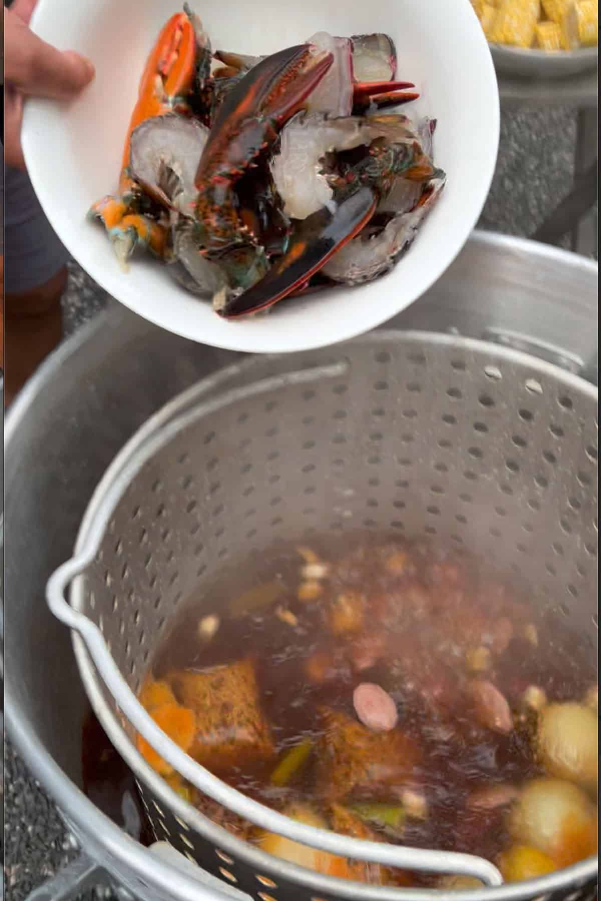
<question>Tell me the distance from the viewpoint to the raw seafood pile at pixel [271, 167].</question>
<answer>~56.4 cm.</answer>
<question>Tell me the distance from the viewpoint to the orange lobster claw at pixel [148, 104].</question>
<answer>~57.3 cm.</answer>
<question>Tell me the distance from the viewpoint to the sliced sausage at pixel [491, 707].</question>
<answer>~74.5 cm.</answer>
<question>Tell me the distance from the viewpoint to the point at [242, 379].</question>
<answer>~69.5 cm.</answer>
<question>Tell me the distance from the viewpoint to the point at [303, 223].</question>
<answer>~56.8 cm.</answer>
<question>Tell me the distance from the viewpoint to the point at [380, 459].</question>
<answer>~76.2 cm.</answer>
